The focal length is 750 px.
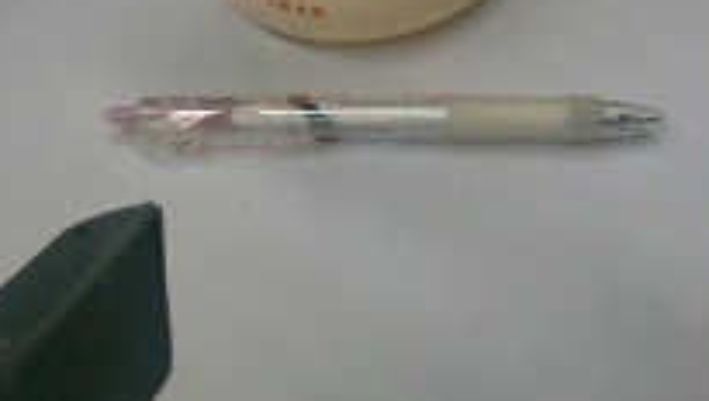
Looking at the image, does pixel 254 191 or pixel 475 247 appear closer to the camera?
pixel 475 247

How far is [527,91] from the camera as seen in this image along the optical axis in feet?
0.651

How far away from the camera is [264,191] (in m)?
0.194

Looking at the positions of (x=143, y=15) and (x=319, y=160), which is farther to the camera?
(x=143, y=15)

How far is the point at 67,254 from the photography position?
8.3 centimetres

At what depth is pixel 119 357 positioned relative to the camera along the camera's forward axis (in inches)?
3.26

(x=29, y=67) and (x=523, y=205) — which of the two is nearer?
(x=523, y=205)

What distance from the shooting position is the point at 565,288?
0.163 meters

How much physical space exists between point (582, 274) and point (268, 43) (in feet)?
0.384

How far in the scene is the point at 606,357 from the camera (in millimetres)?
153

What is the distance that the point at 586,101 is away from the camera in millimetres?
179

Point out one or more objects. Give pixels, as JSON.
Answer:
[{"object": "clear pen", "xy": [378, 115]}]

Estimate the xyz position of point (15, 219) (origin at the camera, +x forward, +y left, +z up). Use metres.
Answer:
(0.203, 0.090, -0.005)

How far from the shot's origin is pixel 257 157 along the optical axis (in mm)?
201

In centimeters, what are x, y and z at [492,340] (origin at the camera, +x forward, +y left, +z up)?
(15.9, -3.0, -3.0)

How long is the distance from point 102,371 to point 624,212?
0.424 feet

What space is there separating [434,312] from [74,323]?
0.104 metres

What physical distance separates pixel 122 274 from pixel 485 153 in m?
0.122
